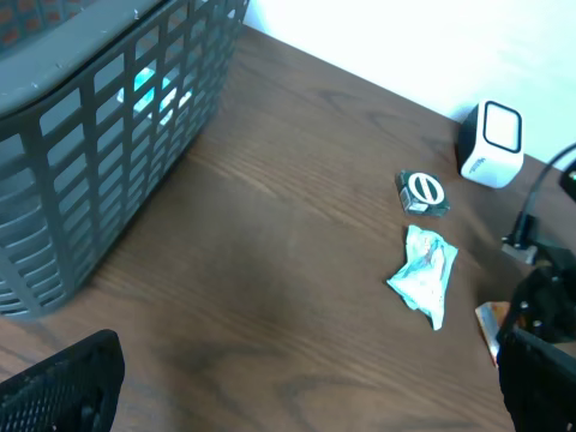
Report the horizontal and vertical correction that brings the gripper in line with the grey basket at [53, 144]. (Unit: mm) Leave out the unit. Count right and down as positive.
-117, -23
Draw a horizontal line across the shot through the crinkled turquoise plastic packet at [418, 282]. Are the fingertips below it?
Yes
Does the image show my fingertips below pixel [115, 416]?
No
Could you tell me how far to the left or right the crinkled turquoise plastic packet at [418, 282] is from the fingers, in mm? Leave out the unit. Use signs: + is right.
126
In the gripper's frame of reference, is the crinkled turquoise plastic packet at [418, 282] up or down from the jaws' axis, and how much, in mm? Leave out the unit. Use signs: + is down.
191
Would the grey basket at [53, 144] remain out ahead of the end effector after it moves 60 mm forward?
Yes
